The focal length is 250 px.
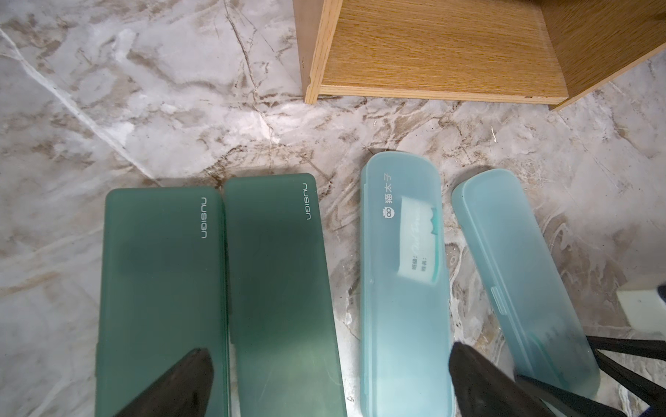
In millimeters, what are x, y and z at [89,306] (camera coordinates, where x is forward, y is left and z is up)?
(164, 164, -62)

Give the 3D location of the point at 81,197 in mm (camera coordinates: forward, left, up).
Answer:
(177, 180, 7)

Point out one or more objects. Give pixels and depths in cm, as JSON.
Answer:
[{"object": "labelled light blue case", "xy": [403, 295], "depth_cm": 19.8}]

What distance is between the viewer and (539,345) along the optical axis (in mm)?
216

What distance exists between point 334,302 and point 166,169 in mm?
166

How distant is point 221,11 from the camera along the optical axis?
0.773ft

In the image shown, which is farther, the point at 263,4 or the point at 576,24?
the point at 576,24

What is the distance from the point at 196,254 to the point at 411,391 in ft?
0.599

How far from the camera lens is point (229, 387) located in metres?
0.156

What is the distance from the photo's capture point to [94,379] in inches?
6.12

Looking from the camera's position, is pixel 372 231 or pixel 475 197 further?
pixel 475 197

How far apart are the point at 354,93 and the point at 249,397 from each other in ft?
0.779

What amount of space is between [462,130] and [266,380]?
0.284 meters

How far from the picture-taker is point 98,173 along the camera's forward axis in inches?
7.19

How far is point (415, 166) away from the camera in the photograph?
0.226 m

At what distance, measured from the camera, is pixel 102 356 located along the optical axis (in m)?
0.138

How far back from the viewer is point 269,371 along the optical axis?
157mm

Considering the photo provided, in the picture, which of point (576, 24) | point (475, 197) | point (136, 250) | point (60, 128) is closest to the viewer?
point (136, 250)
